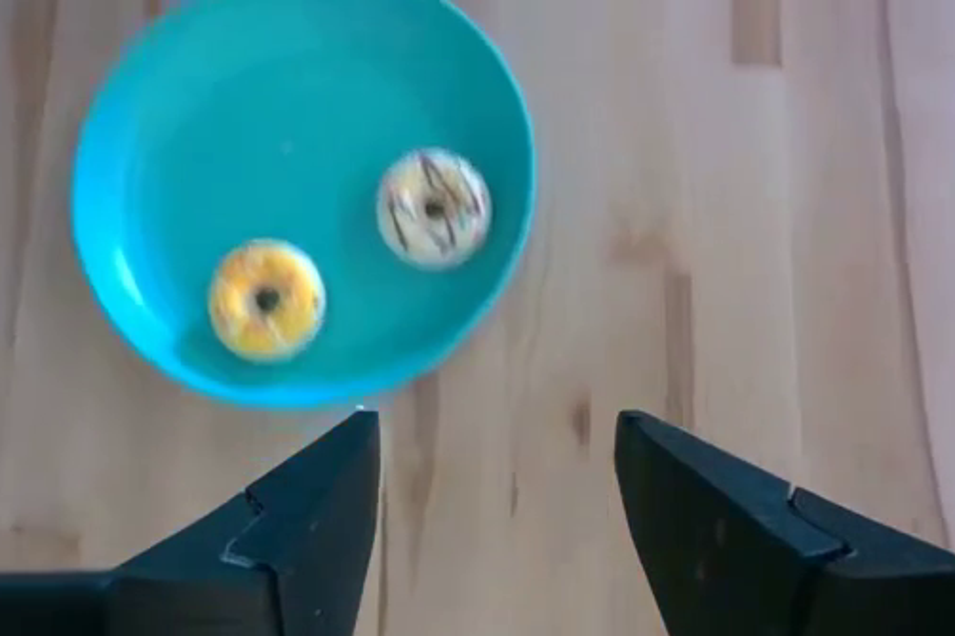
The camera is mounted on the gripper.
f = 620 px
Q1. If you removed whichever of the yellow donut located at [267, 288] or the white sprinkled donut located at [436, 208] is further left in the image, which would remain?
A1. the white sprinkled donut

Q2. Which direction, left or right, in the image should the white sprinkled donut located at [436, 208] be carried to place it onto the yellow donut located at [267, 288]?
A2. left

